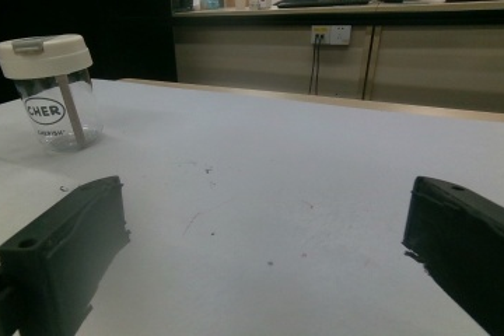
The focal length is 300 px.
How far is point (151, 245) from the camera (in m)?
0.203
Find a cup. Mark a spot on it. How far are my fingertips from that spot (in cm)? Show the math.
Where the fingertips would meet: pixel (259, 191), depth ≈ 11.2 cm
Cup: pixel (51, 90), depth ≈ 29.7 cm
Forward = object depth - fingertip depth = 29.7 - 11.2 = 18.5 cm
Right of the fingertips ≈ -19.0 cm
Down from the fingertips ≈ -8.5 cm
Straight-line distance = √(forward² + right² + down²) = √(18.5² + (-19.0)² + (-8.5)²) = 27.8 cm
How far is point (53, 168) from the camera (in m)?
0.304
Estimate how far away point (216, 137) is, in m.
0.347
